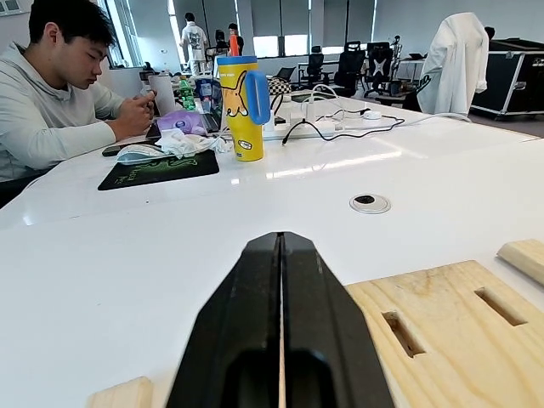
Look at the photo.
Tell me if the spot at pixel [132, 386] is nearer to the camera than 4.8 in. No
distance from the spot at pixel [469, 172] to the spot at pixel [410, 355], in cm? About 42.4 cm.
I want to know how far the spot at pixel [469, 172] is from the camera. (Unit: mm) The depth is 468 mm.
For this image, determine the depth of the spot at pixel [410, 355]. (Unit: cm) I'd estimate 18.3 cm.
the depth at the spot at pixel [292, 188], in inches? I'd estimate 18.1 in.
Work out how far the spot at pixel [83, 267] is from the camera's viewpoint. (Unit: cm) Roughly 30.7 cm.
